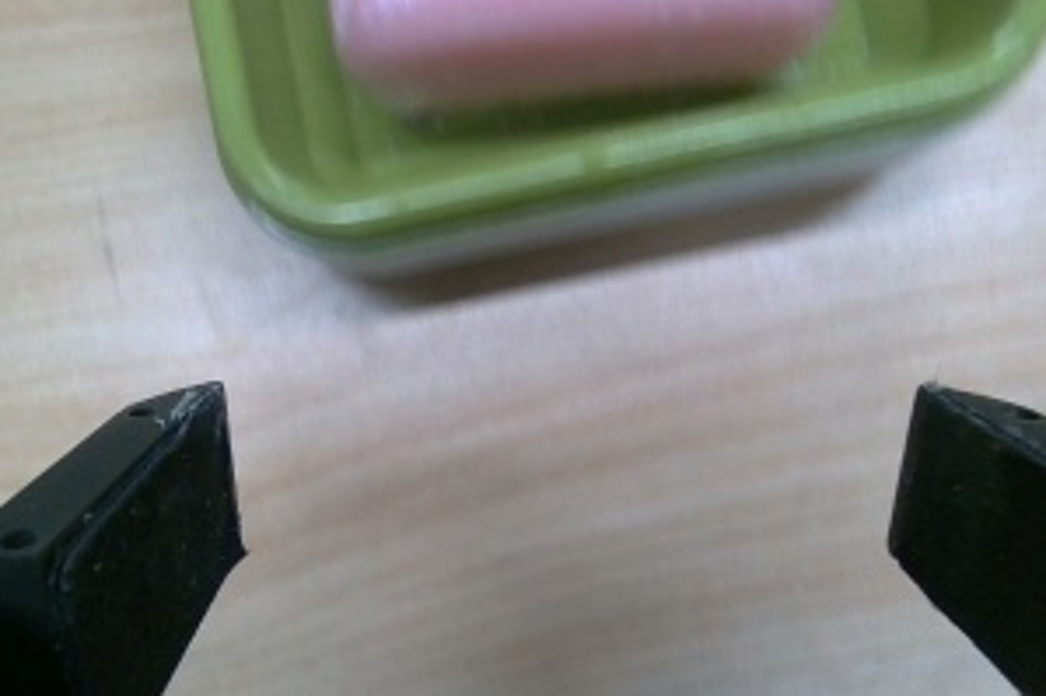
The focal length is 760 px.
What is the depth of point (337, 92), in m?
0.142
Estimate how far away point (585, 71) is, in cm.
12.0
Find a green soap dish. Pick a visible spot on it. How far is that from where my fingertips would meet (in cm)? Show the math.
Where the fingertips would meet: pixel (551, 460), depth: about 11.4 cm
Green soap dish: pixel (400, 194), depth: about 11.5 cm
Forward = object depth - fingertip depth = 11.5 - 11.4 = 0.1 cm
Right of the fingertips: about -2.3 cm
Down from the fingertips: about -4.0 cm
Total distance = sqrt(forward^2 + right^2 + down^2) = sqrt(0.1^2 + (-2.3)^2 + (-4.0)^2) = 4.6 cm
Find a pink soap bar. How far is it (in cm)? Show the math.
Position in the image: (446, 50)
Opposite edges: (341, 50), (799, 50)
Size in pixels = 799 - 341 = 458 px
Real size: about 7.1 cm
Depth = focal length * real size / size in pixels = 760 * 7.1 / 458 = 11.8 cm
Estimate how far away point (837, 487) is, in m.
0.145
